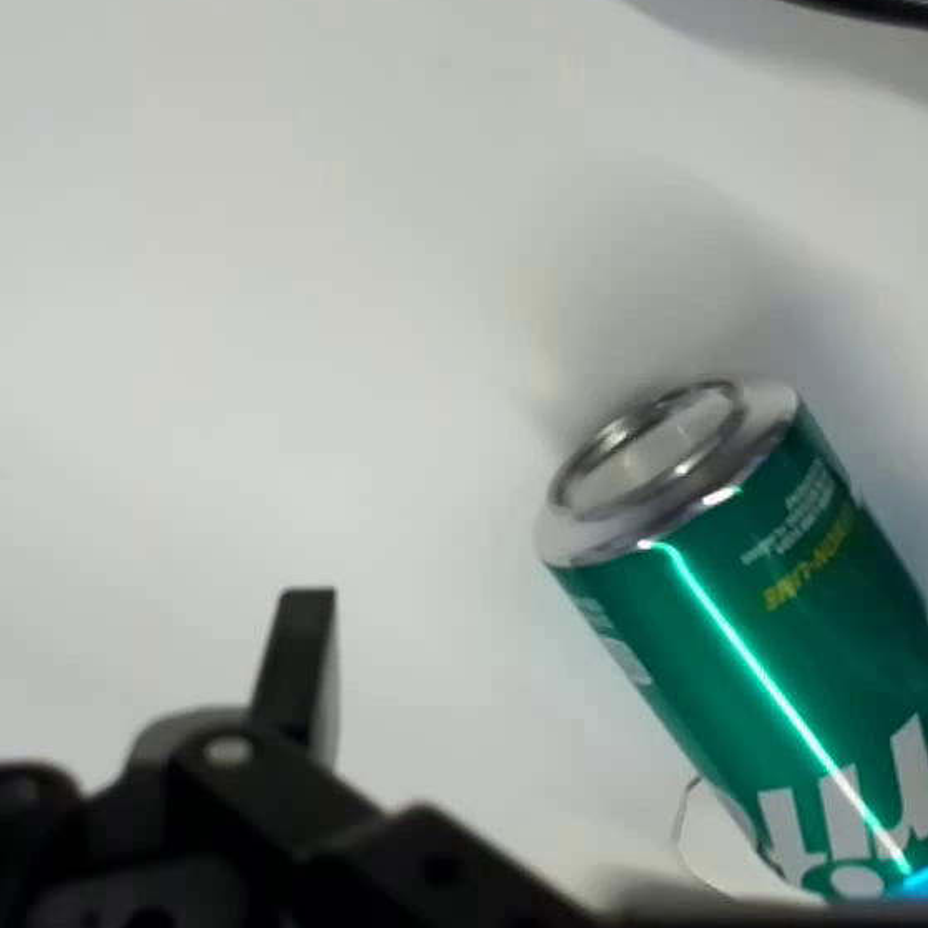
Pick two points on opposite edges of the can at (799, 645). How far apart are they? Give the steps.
Physical span ≈ 5.9 cm
Edge pixels: (672, 736), (907, 570)
Span in the image = sqrt((907 - 672)^2 + (736 - 570)^2) = 288 px
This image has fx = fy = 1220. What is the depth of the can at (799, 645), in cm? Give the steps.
Distance = focal length * physical span / span in the image = 1220 * 5.9 / 288 = 25.0 cm
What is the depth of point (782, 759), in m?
0.246
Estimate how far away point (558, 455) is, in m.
0.317
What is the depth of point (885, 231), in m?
0.289
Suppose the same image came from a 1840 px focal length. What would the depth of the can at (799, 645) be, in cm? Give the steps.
Distance = focal length * physical span / span in the image = 1840 * 5.9 / 288 = 37.7 cm
